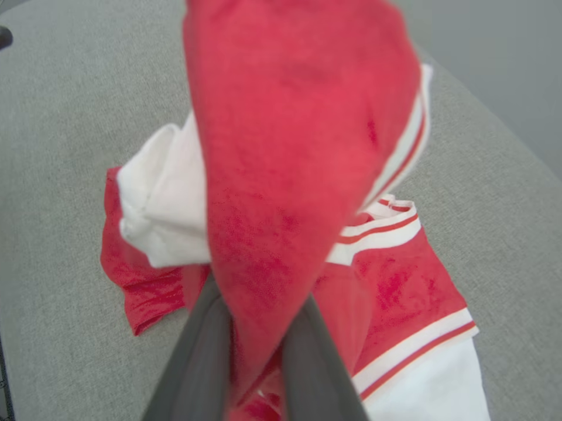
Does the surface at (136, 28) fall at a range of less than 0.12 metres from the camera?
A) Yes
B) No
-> B)
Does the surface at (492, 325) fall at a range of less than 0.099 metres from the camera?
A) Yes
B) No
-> B)
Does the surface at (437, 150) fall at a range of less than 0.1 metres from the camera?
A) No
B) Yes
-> A)
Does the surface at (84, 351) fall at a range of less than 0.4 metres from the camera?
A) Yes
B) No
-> A)
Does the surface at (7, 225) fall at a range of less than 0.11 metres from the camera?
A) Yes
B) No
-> B)
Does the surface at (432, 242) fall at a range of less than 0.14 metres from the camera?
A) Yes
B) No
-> B)
